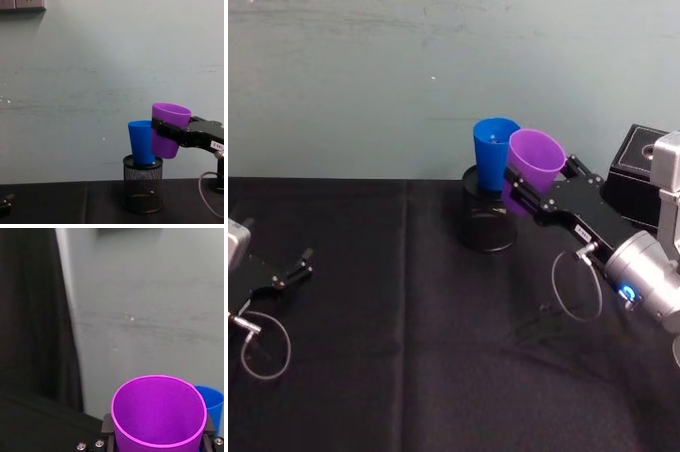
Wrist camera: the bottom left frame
[INFO] distance from camera to the purple cup near (159, 431): 6.7 inches.
[INFO] range to the point at (53, 298): 38.1 inches.
[INFO] lens-to-point at (85, 273) distance: 37.7 inches.
[INFO] closer: the point at (41, 421) or the point at (69, 389): The point at (41, 421).
[INFO] the point at (126, 361) z distance from camera: 35.4 inches.
[INFO] the point at (197, 350) depth: 27.4 inches.
